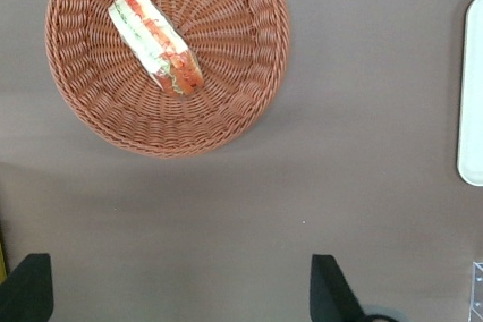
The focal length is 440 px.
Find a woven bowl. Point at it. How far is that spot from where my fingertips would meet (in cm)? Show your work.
Where the fingertips would meet: pixel (184, 261), depth ≈ 16.3 cm
Woven bowl: pixel (226, 85), depth ≈ 58.0 cm
Ahead = object depth - fingertip depth = 58.0 - 16.3 = 41.7 cm
Right of the fingertips ≈ 2.4 cm
Down from the fingertips ≈ -9.8 cm
Straight-line distance = sqrt(ahead^2 + right^2 + down^2) = sqrt(41.7^2 + 2.4^2 + (-9.8)^2) = 42.9 cm
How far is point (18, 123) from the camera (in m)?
0.61
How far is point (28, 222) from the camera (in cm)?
64.9
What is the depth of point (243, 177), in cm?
62.6
